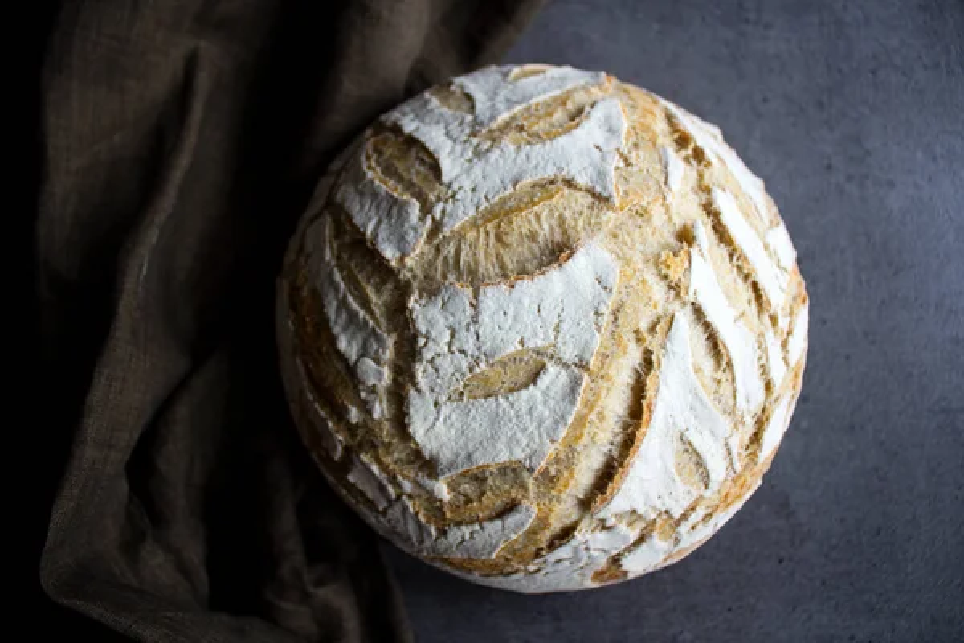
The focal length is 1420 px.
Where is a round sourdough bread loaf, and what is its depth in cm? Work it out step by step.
Pixel: (543, 327)
Opposite edges: (331, 167), (751, 491)
Apparent size = √((751 - 331)² + (491 - 167)²) = 530 px
True size ≈ 22.5 cm
Depth = focal length · true size / apparent size = 1420 · 22.5 / 530 = 60.3 cm
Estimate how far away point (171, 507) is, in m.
0.704
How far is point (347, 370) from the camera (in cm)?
61.4
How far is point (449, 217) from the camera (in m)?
0.597
